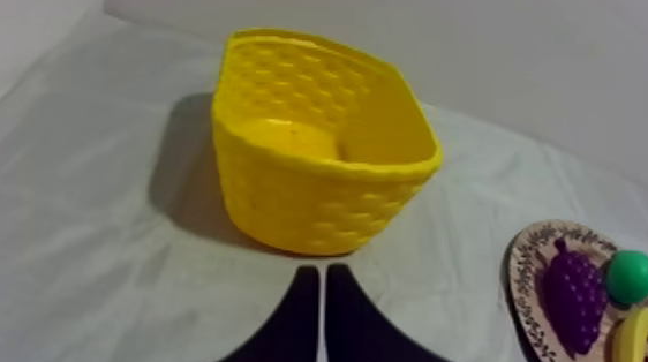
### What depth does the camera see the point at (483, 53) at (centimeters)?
66.1

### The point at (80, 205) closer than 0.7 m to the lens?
yep

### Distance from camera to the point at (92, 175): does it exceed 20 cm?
yep

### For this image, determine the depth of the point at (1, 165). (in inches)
13.6

